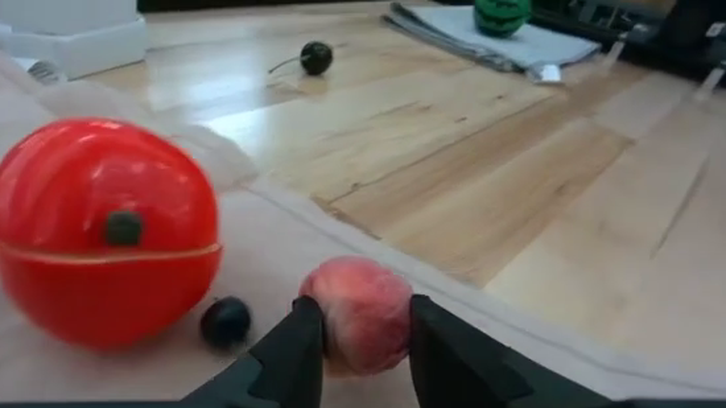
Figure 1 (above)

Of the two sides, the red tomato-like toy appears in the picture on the left.
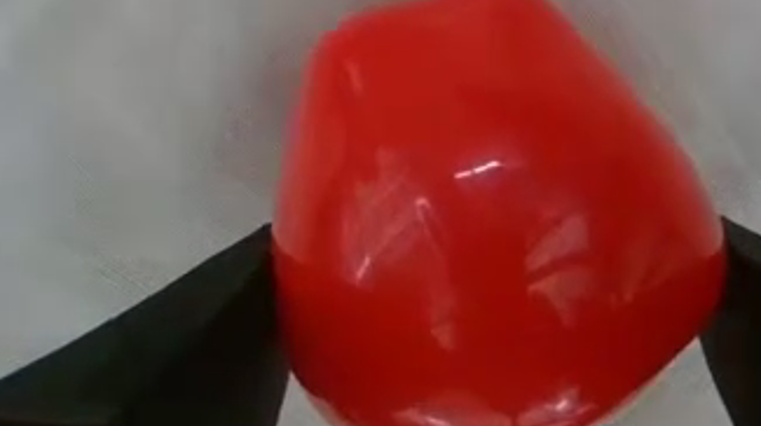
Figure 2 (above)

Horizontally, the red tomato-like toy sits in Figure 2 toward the right.
